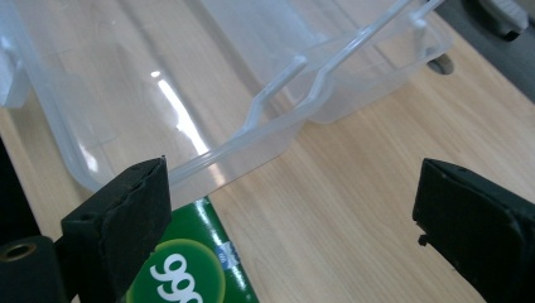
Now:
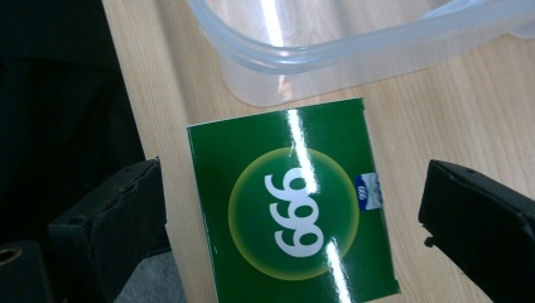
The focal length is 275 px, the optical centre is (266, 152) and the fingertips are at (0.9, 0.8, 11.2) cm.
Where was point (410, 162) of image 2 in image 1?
[288, 224]
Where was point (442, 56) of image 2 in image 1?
[284, 144]
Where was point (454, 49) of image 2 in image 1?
[291, 137]
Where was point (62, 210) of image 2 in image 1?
out of view
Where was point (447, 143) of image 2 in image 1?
[309, 201]
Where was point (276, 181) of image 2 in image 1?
[159, 269]
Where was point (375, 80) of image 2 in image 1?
[244, 173]
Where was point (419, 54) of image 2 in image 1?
[267, 148]
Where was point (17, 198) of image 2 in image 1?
out of view
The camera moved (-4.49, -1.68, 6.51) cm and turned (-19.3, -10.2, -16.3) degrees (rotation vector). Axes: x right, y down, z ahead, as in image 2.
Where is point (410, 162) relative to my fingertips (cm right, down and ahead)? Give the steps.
In image 1: (288, 224)
Lens distortion: small
Corrected for the turn = (288, 224) rotated by (19.3, 10.2, 16.3) degrees = (329, 142)
Disparity in x = 329 - 410 = -81 px
Pixels from centre = 329 - 266 = 63 px
Depth = (focal length × move right - pixels from centre × move ahead) / disparity = (275 × (-4.49) - 63 × 6.51) / (-81) = (-1234.75 - 410.13) / (-81) = -1644.88 / (-81) = 20.3 cm
Right of the camera = (x - centre x) × depth / focal length = (410 - 266) × 20.3 / 275 = 10.6 cm
Down from the camera = (y - centre y) × depth / focal length = (162 - 152) × 20.3 / 275 = 0.7 cm
From the fingertips = (right, down, depth) - fingertips = (10.6, 0.7, 20.3) - (0.9, 0.8, 11.2) = (9.7, -0.1, 9.1) cm
Between the fingers? no
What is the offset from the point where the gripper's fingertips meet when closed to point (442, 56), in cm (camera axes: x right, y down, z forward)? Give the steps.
In image 1: (284, 144)
Lens distortion: small
Corrected for the turn = (284, 144) rotated by (19.3, 10.2, 16.3) degrees = (353, 60)
Disparity in x = 353 - 442 = -89 px
Pixels from centre = 353 - 266 = 87 px
Depth = (focal length × move right - pixels from centre × move ahead) / disparity = (275 × (-4.49) - 87 × 6.51) / (-89) = (-1234.75 - 566.37) / (-89) = -1801.12 / (-89) = 20.2 cm
Right of the camera ≈ 13.1 cm
Down from the camera ≈ -7.1 cm
From the fingertips = (right, down, depth) - fingertips = (13.1, -7.1, 20.2) - (0.9, 0.8, 11.2) = (12.2, -7.9, 9.0) cm
Between the fingers? no
